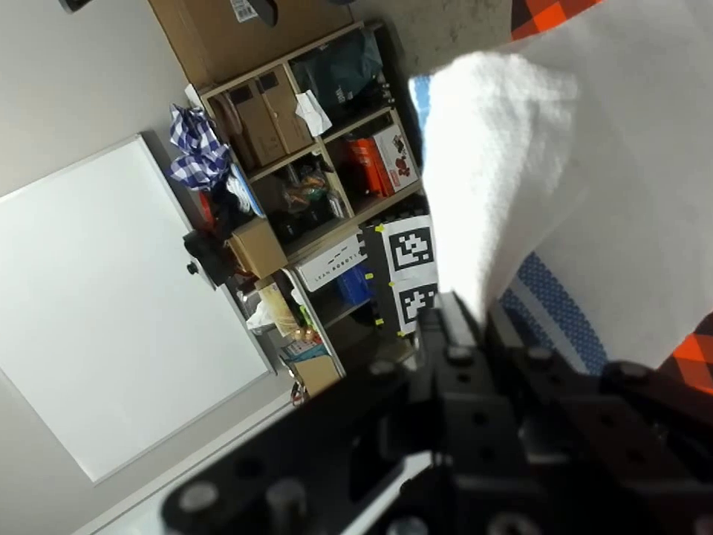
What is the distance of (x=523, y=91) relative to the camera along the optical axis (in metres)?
0.159

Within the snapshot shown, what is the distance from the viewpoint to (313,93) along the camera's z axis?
1.980m

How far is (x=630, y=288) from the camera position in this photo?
0.187 metres

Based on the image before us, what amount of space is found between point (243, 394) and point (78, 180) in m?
1.065

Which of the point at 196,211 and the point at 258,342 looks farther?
the point at 258,342

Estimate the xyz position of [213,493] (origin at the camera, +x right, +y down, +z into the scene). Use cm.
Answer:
(-2.3, 3.6, 8.6)

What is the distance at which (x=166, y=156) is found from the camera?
1.934 m

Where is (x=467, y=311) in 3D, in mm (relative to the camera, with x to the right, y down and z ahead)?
(32, 13, 156)

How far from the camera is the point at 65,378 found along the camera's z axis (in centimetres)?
197.0

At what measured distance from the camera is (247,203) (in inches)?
73.09

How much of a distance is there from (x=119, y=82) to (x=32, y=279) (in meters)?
0.722

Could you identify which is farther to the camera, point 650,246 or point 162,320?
point 162,320

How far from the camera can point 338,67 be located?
1995 mm

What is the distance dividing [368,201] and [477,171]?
6.857 feet

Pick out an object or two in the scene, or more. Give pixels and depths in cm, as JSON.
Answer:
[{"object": "orange box", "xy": [367, 166], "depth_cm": 225.1}, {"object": "white box", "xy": [395, 160], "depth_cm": 222.4}, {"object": "dark bag", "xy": [338, 71], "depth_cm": 200.1}]

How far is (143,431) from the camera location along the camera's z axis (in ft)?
7.043

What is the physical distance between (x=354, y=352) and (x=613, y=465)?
2.428 metres

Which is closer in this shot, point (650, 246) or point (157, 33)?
point (650, 246)
